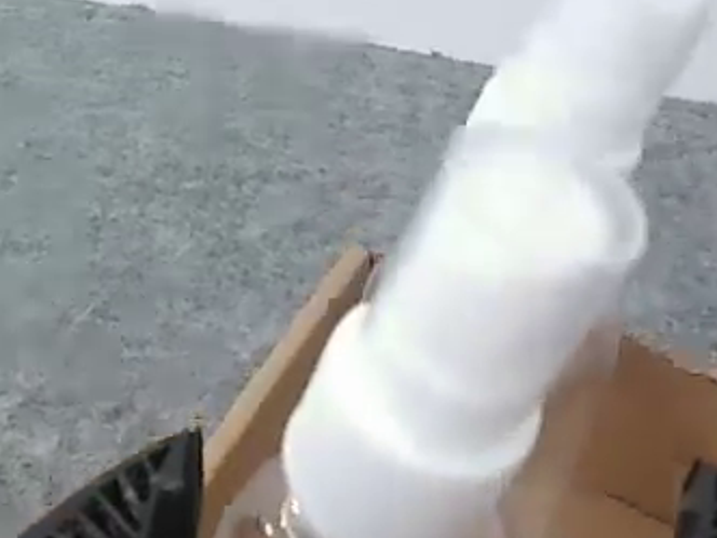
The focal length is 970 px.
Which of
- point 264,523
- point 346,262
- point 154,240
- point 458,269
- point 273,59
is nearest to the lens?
point 458,269

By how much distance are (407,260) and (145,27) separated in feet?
1.094

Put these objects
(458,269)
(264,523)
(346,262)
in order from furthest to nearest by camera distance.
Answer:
(346,262) > (264,523) > (458,269)

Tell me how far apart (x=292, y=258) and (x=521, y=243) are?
21.9cm

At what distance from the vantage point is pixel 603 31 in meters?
0.119

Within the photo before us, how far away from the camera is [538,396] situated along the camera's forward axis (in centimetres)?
9.4

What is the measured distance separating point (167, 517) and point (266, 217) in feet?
0.694

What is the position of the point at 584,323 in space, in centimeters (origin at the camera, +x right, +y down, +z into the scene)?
(2.0, 0.5, 8.9)

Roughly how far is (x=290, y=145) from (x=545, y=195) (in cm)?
26.3

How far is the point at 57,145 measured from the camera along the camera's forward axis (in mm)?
336

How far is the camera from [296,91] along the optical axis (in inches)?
14.55

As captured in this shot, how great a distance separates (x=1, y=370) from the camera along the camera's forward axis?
0.260m

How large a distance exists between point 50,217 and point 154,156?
1.75 inches

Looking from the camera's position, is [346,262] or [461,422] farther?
[346,262]

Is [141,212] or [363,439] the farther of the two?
[141,212]

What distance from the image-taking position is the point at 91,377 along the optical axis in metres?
0.260

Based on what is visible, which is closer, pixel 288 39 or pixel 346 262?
pixel 346 262

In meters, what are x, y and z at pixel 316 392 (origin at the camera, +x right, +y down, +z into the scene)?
(-0.004, 0.013, 0.103)

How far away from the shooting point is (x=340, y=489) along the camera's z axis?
0.101 m

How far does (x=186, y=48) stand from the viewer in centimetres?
38.8

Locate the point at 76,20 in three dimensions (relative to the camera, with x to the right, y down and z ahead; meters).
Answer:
(-0.117, -0.103, 0.399)

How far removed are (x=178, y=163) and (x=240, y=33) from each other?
9.1 cm

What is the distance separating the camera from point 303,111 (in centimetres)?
36.0
